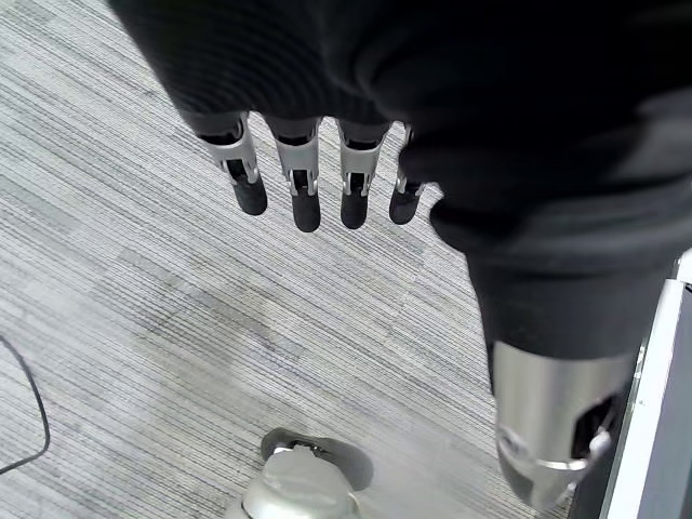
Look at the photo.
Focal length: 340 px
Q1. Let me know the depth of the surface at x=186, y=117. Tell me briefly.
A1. The range from the camera to the surface at x=186, y=117 is 9.4cm.

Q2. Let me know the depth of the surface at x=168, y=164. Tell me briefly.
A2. The range from the camera to the surface at x=168, y=164 is 57.5cm.

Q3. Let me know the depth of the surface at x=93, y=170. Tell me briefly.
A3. The range from the camera to the surface at x=93, y=170 is 54.9cm.

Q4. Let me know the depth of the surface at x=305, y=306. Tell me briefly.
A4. The range from the camera to the surface at x=305, y=306 is 57.5cm.

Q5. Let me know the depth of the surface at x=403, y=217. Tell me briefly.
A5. The range from the camera to the surface at x=403, y=217 is 18.9cm.

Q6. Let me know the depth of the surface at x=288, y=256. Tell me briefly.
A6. The range from the camera to the surface at x=288, y=256 is 58.6cm.

